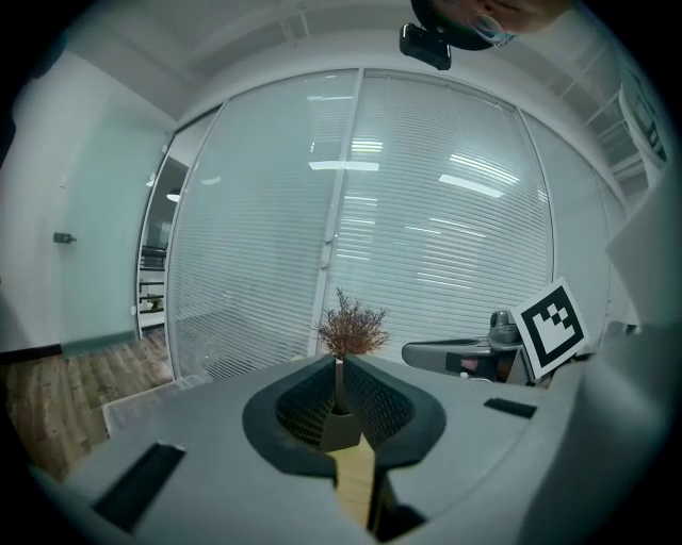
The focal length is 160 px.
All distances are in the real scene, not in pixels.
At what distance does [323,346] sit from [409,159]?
82.7 cm

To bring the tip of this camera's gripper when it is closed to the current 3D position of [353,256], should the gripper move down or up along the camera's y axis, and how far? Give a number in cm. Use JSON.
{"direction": "up", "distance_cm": 11.6}

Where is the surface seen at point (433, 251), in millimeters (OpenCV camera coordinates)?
(329, -77, 528)

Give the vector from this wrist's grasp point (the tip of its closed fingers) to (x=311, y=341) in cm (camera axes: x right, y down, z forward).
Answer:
(-12.5, 21.8, 49.7)

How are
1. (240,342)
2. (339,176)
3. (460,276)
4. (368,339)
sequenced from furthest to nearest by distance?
(240,342) > (339,176) > (460,276) > (368,339)

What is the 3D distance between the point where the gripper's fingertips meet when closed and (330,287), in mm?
486

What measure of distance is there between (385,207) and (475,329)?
586 mm

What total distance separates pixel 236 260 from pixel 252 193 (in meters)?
0.333

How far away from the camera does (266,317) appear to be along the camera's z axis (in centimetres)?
64.9

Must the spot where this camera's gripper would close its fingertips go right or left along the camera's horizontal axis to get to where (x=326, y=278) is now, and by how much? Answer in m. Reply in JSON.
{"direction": "left", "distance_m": 0.062}

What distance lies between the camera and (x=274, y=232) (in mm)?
648

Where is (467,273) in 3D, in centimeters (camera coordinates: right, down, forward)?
(46.3, -0.1, 50.3)

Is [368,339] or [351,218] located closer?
[368,339]

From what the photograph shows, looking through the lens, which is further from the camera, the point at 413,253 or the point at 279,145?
the point at 279,145

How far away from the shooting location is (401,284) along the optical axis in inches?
21.53

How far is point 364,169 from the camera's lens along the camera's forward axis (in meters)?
0.574

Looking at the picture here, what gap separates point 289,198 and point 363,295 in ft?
1.670

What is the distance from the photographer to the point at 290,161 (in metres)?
0.641

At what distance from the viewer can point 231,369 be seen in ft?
2.256

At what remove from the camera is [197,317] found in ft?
2.405

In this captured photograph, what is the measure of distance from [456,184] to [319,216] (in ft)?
1.864

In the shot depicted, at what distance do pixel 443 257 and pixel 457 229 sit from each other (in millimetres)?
123

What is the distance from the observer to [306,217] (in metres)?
0.624

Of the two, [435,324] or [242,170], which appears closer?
[435,324]

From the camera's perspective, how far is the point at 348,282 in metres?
0.582

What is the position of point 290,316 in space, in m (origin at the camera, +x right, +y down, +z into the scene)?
(-0.207, 0.178, 0.630)

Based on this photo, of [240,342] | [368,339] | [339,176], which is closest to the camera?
[368,339]
